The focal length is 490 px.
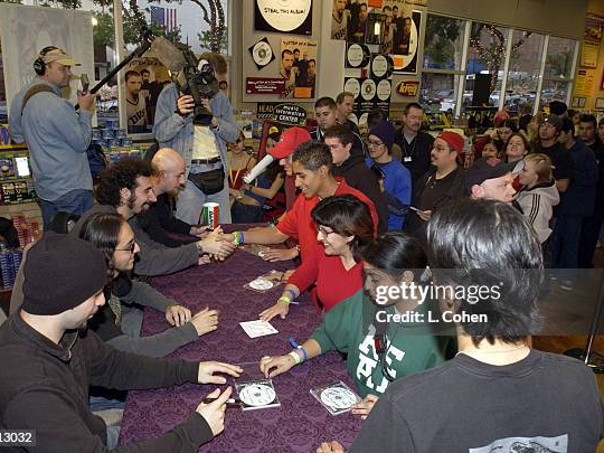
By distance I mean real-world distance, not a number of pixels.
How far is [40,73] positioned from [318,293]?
10.2 ft

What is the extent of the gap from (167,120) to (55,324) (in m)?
2.98

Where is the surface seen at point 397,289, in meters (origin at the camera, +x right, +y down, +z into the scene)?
(0.35, 0.23, 1.83)

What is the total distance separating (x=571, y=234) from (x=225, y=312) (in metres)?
4.50

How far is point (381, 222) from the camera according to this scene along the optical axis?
342 cm

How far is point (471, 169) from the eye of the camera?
462cm

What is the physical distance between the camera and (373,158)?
444 centimetres

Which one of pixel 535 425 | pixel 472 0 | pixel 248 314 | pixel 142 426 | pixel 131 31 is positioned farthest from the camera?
pixel 472 0

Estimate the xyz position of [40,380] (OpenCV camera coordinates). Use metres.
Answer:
(-0.72, 0.43, 1.36)

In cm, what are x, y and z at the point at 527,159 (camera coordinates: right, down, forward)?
(188, -56, 411)

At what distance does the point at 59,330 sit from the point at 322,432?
0.90 meters

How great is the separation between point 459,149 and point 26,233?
4086 mm

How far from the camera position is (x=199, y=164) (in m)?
4.33

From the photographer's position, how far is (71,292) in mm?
1464

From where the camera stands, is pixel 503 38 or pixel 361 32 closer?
pixel 361 32

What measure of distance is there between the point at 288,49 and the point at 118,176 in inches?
181

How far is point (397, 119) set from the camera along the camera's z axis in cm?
853

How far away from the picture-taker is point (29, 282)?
1.45 metres

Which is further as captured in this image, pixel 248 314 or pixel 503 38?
pixel 503 38

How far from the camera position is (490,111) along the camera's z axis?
33.2ft

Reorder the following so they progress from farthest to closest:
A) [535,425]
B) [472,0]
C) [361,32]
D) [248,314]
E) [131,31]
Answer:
1. [472,0]
2. [361,32]
3. [131,31]
4. [248,314]
5. [535,425]

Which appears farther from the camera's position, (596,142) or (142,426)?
(596,142)

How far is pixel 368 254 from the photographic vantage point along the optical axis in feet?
6.22
